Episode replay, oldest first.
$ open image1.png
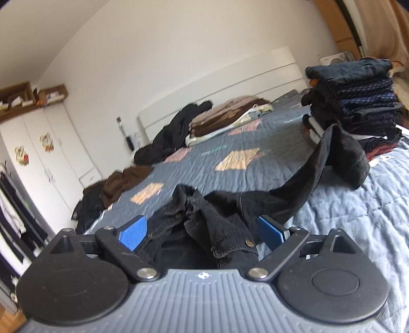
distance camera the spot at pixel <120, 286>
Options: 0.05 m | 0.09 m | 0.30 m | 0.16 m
0.05 m
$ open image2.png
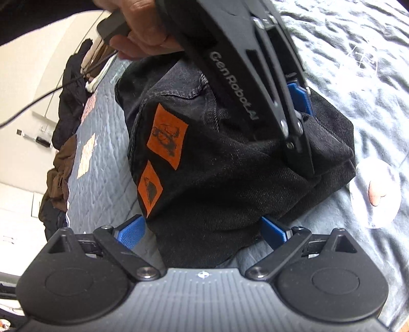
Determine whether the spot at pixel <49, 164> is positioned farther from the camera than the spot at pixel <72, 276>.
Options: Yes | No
Yes
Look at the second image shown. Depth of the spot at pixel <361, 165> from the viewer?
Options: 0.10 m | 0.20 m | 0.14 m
0.14 m
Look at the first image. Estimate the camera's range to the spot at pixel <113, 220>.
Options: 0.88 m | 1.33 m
0.88 m
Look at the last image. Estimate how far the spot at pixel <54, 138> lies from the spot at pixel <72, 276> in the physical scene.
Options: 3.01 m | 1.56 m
1.56 m
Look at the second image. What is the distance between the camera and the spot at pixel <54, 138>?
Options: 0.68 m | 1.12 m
1.12 m
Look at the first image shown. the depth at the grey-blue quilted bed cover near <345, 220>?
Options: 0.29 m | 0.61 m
0.29 m
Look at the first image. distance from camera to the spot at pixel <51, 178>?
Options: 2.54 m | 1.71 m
1.71 m
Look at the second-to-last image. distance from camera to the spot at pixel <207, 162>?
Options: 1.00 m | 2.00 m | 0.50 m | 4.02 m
1.00 m
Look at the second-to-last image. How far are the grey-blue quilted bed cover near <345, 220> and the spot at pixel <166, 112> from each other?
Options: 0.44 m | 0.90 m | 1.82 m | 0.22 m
1.82 m
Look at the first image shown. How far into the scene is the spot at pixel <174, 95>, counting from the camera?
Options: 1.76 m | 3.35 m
1.76 m
